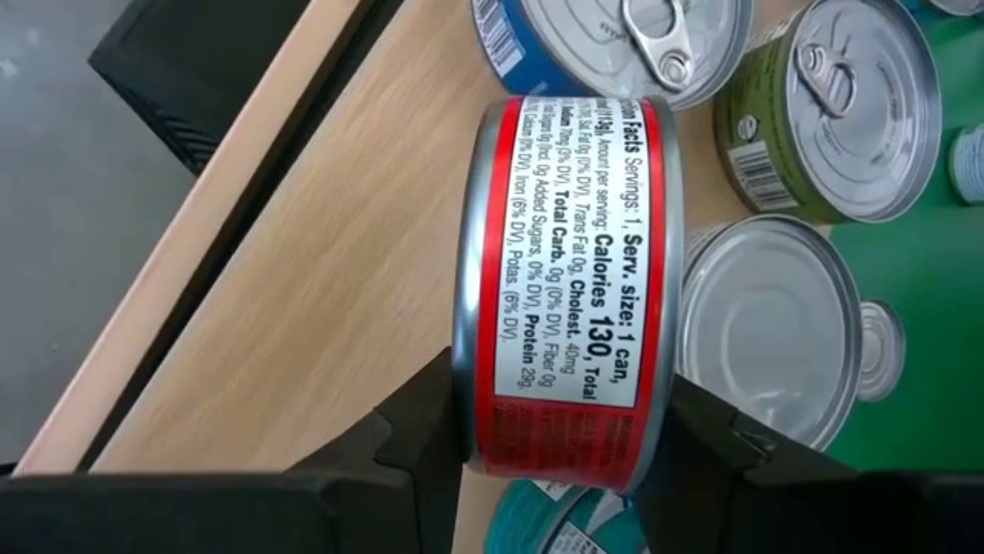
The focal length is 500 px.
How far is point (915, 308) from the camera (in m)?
0.475
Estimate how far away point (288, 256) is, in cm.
13.8
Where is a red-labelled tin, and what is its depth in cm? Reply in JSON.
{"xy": [569, 285], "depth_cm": 7.2}
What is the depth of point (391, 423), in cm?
7.0
